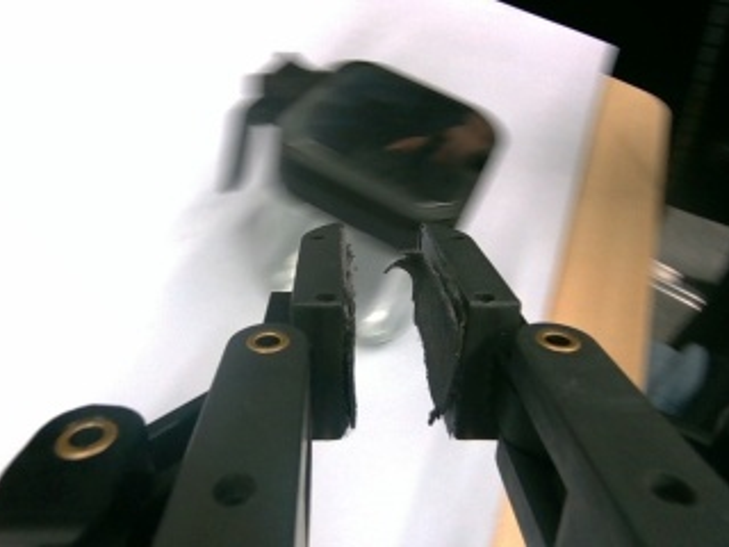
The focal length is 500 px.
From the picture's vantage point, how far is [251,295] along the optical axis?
0.236 metres

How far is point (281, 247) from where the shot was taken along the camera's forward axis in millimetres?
259

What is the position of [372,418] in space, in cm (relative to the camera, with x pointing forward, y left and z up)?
(21.3, -0.3, -6.2)

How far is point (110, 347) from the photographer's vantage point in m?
0.204

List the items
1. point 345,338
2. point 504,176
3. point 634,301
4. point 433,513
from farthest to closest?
point 504,176
point 634,301
point 433,513
point 345,338

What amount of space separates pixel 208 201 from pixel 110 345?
9.6cm

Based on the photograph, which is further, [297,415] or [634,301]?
[634,301]

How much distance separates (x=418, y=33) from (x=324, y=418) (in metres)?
0.443

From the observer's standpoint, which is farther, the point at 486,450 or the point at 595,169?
the point at 595,169

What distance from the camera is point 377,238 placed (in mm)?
183

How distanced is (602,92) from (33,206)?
453mm

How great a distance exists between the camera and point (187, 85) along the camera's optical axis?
328mm

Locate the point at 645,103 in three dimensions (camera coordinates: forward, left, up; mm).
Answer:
(455, -255, 154)

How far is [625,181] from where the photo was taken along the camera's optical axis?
371mm

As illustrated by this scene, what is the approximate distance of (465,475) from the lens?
207 millimetres

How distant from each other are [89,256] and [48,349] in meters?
0.051

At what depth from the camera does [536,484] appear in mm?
70

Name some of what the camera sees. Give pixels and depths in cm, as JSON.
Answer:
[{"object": "lid", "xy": [381, 153], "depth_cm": 18.4}]
